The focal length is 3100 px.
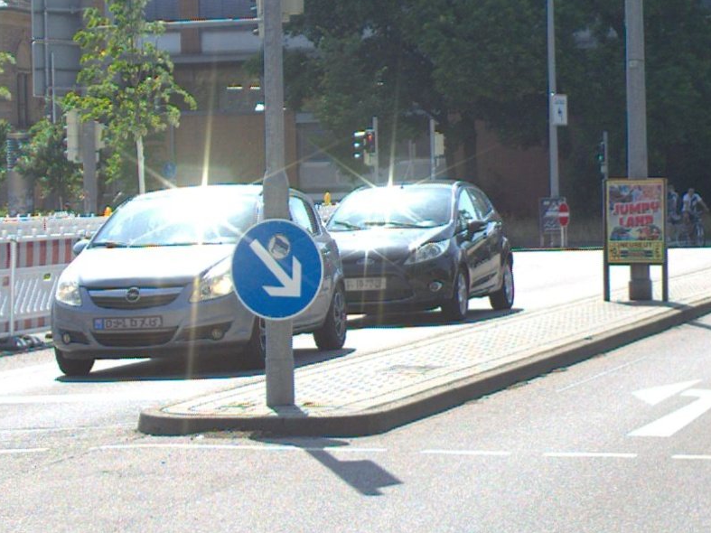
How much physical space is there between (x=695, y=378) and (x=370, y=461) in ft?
22.3

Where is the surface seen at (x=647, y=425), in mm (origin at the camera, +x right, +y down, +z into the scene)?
(1750, 945, 18604)

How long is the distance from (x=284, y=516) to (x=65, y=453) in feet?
10.7

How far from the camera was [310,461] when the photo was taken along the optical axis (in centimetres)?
1630

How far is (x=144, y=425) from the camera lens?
1919cm

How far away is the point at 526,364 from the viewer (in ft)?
72.9

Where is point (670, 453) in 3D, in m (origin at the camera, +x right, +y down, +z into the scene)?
(1.70, 1.00, 16.76)

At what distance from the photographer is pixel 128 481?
15411 mm

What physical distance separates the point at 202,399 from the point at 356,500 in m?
6.59

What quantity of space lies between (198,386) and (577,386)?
276cm

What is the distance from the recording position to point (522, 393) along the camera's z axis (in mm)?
21158

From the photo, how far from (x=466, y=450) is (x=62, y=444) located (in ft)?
7.96

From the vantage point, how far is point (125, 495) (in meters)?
14.9

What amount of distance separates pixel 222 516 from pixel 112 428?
17.0ft

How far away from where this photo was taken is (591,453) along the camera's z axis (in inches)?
660

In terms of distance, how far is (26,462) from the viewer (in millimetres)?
16526

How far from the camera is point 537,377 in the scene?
21.7 metres

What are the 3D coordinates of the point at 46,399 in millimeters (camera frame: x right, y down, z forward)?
(-2178, 931, 21774)
